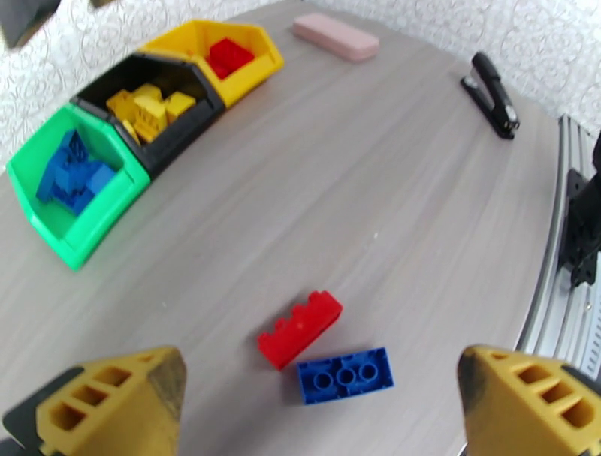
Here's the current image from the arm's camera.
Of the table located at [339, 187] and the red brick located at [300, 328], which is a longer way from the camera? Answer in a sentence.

Of the table located at [339, 187] and the red brick located at [300, 328], the more distant from the viewpoint is the table.

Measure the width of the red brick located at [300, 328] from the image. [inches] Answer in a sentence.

The width of the red brick located at [300, 328] is 1.0in.

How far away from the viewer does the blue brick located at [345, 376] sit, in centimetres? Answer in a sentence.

The blue brick located at [345, 376] is at a depth of 20.0cm.

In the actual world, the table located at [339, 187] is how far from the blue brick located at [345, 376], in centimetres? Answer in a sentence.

The actual distance between the table located at [339, 187] and the blue brick located at [345, 376] is close to 17.9cm.

